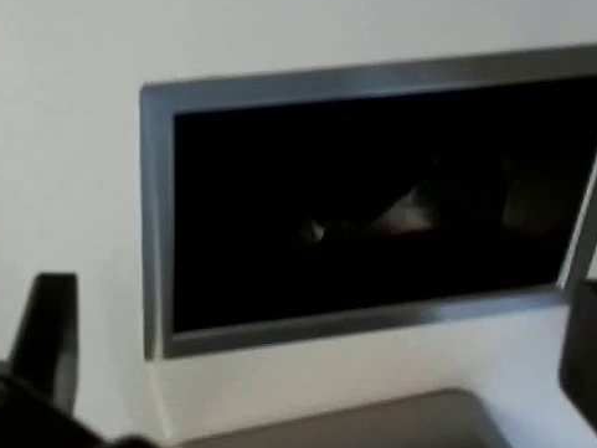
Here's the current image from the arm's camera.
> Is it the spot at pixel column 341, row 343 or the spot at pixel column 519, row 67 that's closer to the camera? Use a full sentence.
Checking the spot at pixel column 341, row 343 against the spot at pixel column 519, row 67, the one with less depth is the spot at pixel column 519, row 67.
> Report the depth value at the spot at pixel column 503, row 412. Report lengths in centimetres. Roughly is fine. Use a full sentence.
From the viewpoint of this photo, the spot at pixel column 503, row 412 is 66 cm away.
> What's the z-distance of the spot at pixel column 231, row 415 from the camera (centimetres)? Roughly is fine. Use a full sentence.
Along the camera's viewing axis, the spot at pixel column 231, row 415 is 57 cm out.
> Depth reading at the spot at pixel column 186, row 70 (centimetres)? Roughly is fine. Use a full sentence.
The range from the camera to the spot at pixel column 186, row 70 is 41 cm.
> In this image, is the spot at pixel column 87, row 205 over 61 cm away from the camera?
No
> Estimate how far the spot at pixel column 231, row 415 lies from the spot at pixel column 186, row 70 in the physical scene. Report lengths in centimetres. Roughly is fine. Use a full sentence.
The straight-line distance between the spot at pixel column 186, row 70 and the spot at pixel column 231, row 415 is 25 cm.
